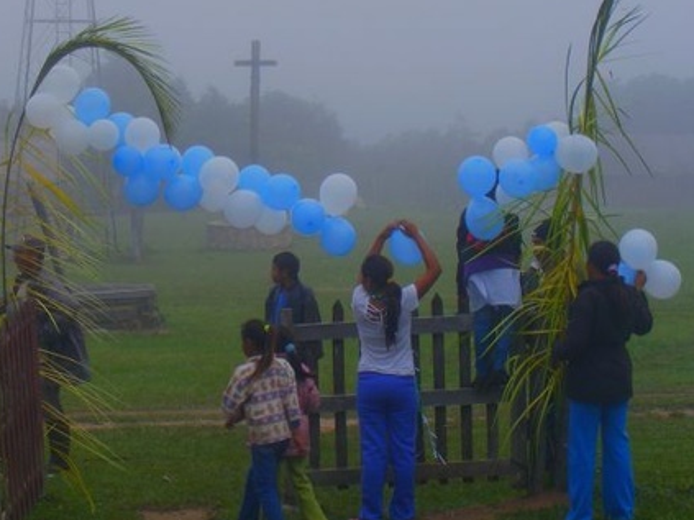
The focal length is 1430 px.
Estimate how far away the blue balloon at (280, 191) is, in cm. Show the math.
Endpoints: (263, 193), (301, 193)
True span: about 31.3 cm
Span in the image = 301 - 263 = 38 px
Distance = focal length * true span / span in the image = 1430 * 31.3 / 38 = 1177.9 cm
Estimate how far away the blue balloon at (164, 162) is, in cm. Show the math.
Endpoints: (144, 162), (180, 162)
True span: about 29.3 cm
Span in the image = 180 - 144 = 36 px
Distance = focal length * true span / span in the image = 1430 * 29.3 / 36 = 1163.9 cm
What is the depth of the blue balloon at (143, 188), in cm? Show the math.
Endpoints: (122, 190), (160, 190)
True span: about 31.0 cm
Span in the image = 160 - 122 = 38 px
Distance = focal length * true span / span in the image = 1430 * 31.0 / 38 = 1166.6 cm
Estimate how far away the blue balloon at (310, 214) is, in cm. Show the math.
Endpoints: (306, 197), (306, 236)
True span: about 31.8 cm
Span in the image = 236 - 197 = 39 px
Distance = focal length * true span / span in the image = 1430 * 31.8 / 39 = 1166.0 cm
